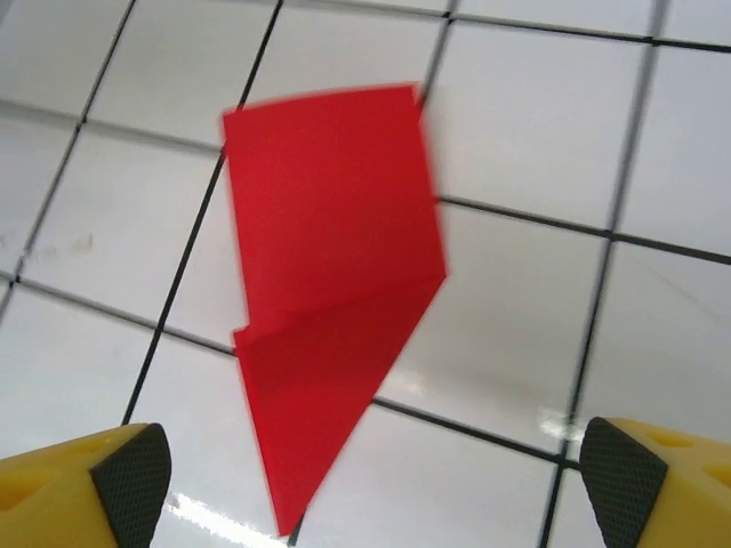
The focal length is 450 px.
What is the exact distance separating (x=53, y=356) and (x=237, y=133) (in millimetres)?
159

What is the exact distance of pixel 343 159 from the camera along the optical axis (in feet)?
0.69

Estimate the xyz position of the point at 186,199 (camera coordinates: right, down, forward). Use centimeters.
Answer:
(-9.8, -4.4, 24.6)

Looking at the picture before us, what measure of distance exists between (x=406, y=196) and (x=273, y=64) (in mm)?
116

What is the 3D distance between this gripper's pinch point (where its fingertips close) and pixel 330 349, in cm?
11.6

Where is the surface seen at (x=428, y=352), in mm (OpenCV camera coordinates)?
(29, 33, 204)

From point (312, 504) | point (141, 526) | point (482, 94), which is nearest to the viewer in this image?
point (141, 526)

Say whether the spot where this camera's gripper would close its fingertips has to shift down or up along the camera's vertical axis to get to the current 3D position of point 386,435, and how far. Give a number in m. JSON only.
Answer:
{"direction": "down", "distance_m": 0.035}

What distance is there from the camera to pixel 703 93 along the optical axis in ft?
0.67

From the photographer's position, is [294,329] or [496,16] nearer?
[294,329]

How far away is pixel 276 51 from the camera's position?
0.838 ft

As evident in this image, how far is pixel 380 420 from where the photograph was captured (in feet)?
0.66

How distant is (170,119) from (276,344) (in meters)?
0.15

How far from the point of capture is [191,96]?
0.26 m

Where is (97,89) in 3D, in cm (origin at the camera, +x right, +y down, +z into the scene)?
(-16.5, -11.7, 27.5)

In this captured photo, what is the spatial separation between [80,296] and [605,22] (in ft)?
1.01

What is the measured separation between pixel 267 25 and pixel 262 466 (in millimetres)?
240

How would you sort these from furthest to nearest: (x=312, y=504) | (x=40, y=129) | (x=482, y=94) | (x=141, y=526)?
1. (x=40, y=129)
2. (x=482, y=94)
3. (x=312, y=504)
4. (x=141, y=526)

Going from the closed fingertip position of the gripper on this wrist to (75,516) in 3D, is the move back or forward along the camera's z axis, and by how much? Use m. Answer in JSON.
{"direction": "back", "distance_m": 0.027}

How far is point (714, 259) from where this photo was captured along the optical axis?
19.0 cm

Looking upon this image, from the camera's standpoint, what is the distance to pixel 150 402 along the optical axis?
225 millimetres

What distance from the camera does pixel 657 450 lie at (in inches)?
2.88

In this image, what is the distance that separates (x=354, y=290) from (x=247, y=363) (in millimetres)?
61

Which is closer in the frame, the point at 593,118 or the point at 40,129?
the point at 593,118

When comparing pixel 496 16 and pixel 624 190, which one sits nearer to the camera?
pixel 624 190

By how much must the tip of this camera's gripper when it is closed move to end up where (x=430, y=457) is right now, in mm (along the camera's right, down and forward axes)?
(26, 43, 102)

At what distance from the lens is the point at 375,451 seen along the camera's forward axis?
200 millimetres
